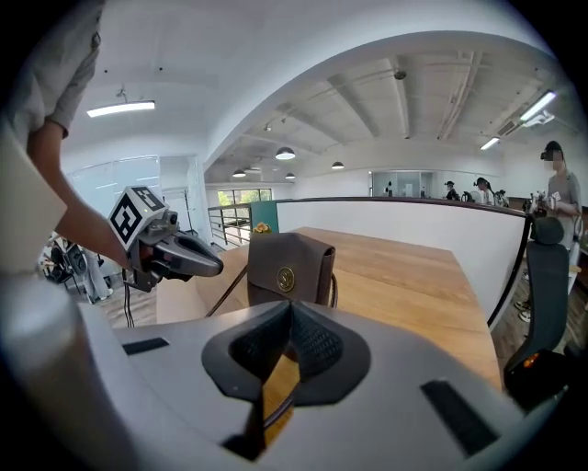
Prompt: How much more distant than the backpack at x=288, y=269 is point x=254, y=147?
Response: 4.66 m

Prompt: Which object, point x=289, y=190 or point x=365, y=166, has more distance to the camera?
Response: Point x=289, y=190

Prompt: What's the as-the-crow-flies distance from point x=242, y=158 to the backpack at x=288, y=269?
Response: 6.44 m

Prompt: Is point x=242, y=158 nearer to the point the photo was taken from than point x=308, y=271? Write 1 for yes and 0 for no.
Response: 0

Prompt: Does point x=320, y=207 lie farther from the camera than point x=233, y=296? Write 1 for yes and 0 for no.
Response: 1

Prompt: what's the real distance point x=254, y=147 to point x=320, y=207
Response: 5.19 m

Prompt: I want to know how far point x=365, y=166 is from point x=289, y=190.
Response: 3.61 m

